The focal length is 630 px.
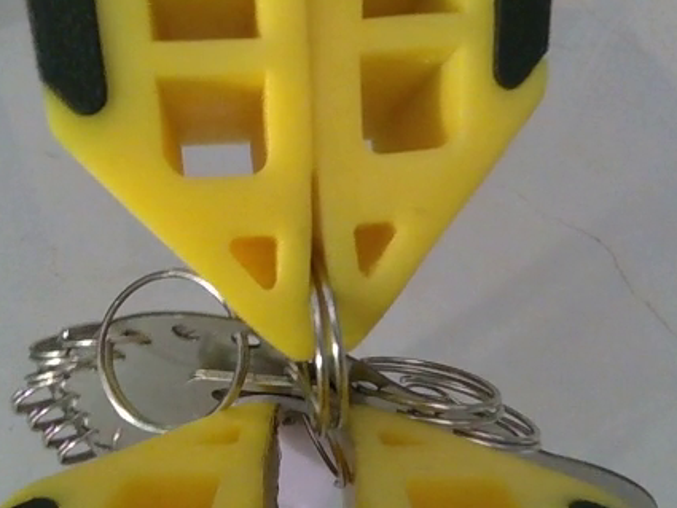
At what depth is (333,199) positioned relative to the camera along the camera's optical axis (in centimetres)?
6.5

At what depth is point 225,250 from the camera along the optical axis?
0.210ft

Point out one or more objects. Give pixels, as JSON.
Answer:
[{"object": "keyring", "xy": [328, 325]}]

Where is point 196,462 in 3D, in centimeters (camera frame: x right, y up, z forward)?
(-1.7, -2.4, 7.4)

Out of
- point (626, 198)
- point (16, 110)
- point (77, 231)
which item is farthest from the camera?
point (626, 198)

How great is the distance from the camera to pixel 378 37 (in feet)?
0.199

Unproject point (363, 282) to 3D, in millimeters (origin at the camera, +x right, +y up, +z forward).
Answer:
(3, -3, 69)

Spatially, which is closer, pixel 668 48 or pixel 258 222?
pixel 258 222

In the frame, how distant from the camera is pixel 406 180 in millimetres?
66

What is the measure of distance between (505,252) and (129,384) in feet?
0.890

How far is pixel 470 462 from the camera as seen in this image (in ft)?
0.247

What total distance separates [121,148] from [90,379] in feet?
0.275

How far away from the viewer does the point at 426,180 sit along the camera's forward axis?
66 mm

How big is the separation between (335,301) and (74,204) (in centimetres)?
29.5

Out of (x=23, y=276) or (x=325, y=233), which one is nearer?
(x=325, y=233)

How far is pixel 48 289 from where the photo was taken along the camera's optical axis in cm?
29.3

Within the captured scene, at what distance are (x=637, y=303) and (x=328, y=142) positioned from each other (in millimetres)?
333

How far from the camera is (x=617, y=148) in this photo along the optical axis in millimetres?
435
